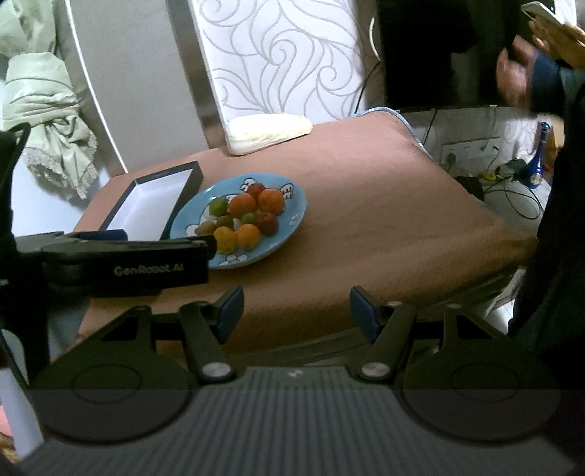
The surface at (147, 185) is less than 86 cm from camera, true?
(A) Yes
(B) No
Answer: A
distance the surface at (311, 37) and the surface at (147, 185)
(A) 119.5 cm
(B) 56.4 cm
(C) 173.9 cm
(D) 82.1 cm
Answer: B
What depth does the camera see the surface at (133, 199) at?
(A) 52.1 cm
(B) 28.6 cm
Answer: A
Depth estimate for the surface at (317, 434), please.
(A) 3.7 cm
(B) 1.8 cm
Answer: A
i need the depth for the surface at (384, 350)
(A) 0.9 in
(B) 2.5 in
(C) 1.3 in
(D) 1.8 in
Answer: B
